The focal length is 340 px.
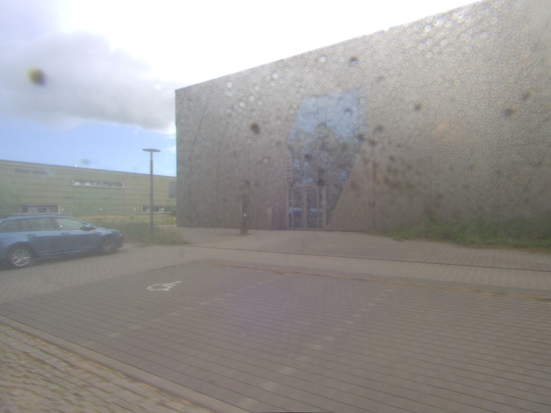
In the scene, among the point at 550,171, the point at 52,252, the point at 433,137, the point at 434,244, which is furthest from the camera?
the point at 433,137

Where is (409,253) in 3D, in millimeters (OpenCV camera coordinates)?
(4236, 1417, 10433)

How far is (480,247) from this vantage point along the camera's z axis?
10.8m

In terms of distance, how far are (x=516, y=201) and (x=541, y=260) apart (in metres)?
6.07

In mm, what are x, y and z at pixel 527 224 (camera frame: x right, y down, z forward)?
(8829, 592, 11363)

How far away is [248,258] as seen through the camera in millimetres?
10336

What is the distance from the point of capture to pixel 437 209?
50.4 ft

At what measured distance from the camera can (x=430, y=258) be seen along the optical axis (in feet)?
30.6

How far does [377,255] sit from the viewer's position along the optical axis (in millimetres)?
10175

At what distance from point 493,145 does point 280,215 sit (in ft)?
37.5

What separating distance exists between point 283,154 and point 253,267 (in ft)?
40.6

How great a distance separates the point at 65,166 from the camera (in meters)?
70.1

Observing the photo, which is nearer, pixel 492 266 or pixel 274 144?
pixel 492 266

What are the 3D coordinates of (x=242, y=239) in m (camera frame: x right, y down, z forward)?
(-1.54, 1.49, 16.07)

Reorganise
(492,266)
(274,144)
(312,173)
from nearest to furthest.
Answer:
(492,266) < (274,144) < (312,173)

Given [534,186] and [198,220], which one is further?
[198,220]

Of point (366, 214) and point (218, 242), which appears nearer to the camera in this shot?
point (218, 242)

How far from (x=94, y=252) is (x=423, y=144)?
14.7 meters

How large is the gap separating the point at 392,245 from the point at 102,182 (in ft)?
265

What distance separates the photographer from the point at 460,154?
1486 cm

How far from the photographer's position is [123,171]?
80.1 m

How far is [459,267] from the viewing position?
319 inches

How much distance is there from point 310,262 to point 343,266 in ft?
3.52
